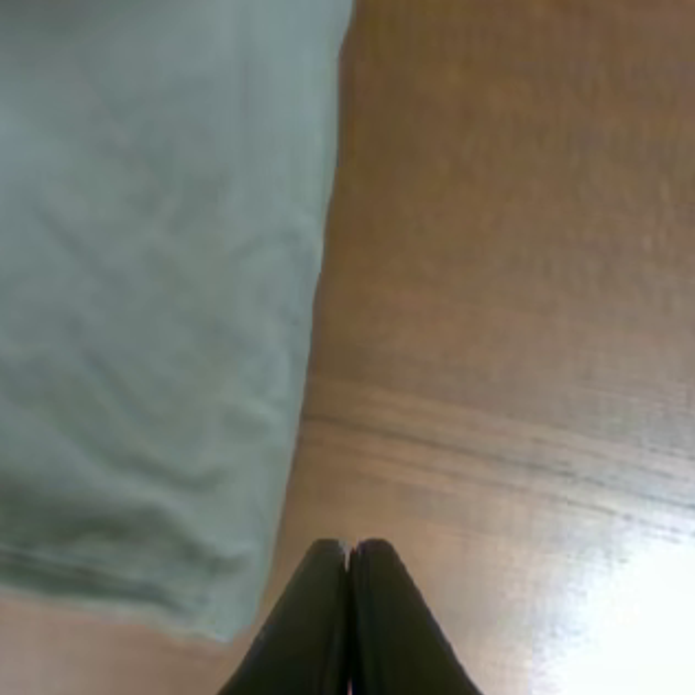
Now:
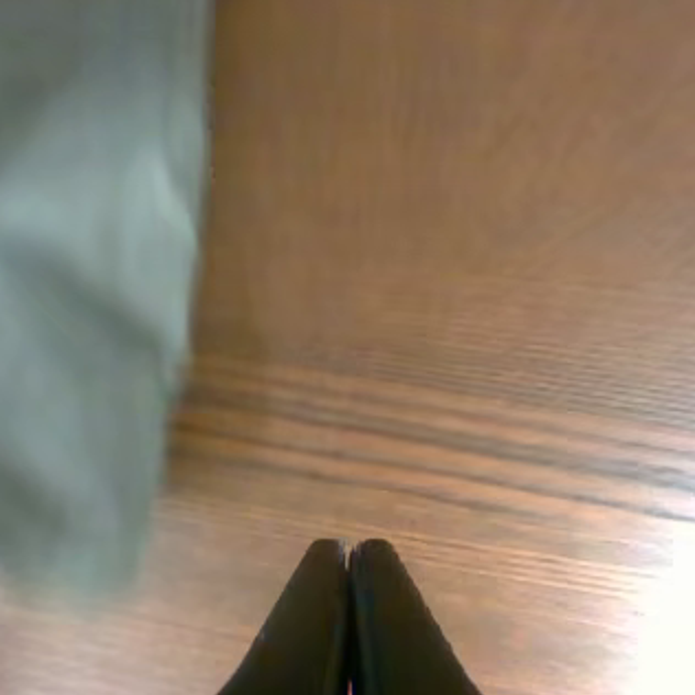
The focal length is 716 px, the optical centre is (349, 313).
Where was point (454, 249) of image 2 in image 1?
[388, 283]
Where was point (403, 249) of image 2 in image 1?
[347, 280]
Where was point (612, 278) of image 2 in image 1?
[511, 315]
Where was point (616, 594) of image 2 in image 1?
[498, 568]
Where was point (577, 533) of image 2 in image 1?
[471, 518]
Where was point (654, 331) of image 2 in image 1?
[540, 358]
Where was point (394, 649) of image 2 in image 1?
on the gripper
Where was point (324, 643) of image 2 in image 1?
on the gripper
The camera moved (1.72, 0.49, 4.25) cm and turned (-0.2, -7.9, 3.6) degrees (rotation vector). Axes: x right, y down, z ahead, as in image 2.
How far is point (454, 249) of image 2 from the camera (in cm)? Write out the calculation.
Same point in image 1: (388, 283)
Lens distortion: small
Corrected for the turn = (388, 283) rotated by (0.2, 7.9, -3.6) degrees = (486, 274)
Parallax in x = 486 - 454 = 32 px
Pixels from centre = 486 - 349 = 137 px
Depth = (focal length * move right - pixels from centre * move ahead) / parallax = (716 * 1.72 - 137 * 4.25) / 32 = (1231.52 - 582.25) / 32 = 649.27 / 32 = 20.3 cm
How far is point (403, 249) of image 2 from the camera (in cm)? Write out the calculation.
Same point in image 1: (347, 280)
Lens distortion: small
Corrected for the turn = (347, 280) rotated by (0.2, 7.9, -3.6) degrees = (444, 274)
Parallax in x = 444 - 403 = 41 px
Pixels from centre = 444 - 349 = 95 px
Depth = (focal length * move right - pixels from centre * move ahead) / parallax = (716 * 1.72 - 95 * 4.25) / 41 = (1231.52 - 403.75) / 41 = 827.77 / 41 = 20.2 cm
